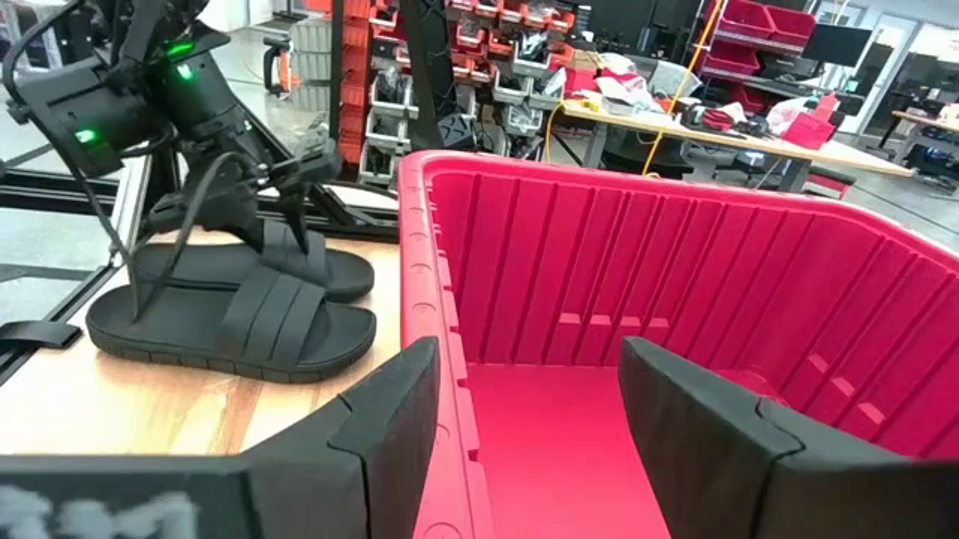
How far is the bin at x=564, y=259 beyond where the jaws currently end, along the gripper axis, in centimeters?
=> Close to 32.3 centimeters.
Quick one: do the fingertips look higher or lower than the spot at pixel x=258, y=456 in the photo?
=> In the photo, the fingertips appear higher than the spot at pixel x=258, y=456.
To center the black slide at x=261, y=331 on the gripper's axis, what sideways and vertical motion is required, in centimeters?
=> It's 20.1 centimeters left and 13.8 centimeters down in the gripper's frame.
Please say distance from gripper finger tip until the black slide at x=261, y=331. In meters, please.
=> Close to 0.365 meters.
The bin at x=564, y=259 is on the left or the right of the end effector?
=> For the bin at x=564, y=259, it's right.
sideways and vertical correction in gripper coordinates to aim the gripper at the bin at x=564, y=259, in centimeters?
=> The sideways and vertical offset from the gripper's axis to the bin at x=564, y=259 is 6.4 centimeters right and 9.0 centimeters down.
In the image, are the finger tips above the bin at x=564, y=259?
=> No.
